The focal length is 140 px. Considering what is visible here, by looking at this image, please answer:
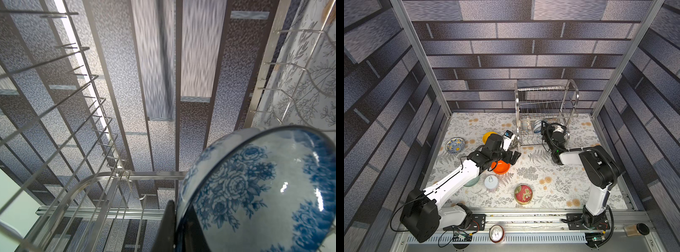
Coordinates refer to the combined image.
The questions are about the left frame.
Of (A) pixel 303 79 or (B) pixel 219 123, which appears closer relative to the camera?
(A) pixel 303 79

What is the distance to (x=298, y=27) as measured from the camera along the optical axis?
0.707ft

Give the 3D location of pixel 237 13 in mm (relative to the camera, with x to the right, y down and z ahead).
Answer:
(135, -204, 265)

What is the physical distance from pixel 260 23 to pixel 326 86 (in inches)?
6.82

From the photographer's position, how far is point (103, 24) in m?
0.303

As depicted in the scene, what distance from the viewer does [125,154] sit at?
52.9 cm

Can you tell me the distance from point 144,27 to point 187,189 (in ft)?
1.047

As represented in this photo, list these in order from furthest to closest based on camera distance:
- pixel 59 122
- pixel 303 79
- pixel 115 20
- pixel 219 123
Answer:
pixel 59 122 → pixel 219 123 → pixel 115 20 → pixel 303 79

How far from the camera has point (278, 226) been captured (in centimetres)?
11.1

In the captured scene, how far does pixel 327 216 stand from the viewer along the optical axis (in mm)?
97

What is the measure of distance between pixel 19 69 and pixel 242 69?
537 millimetres

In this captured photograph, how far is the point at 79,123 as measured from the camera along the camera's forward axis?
46.4 cm

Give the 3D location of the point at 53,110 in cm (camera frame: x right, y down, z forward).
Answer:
(-33.7, -4.1, 44.5)

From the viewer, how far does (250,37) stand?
0.923ft

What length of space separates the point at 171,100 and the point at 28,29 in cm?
33.7

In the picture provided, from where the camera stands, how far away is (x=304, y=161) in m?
0.102
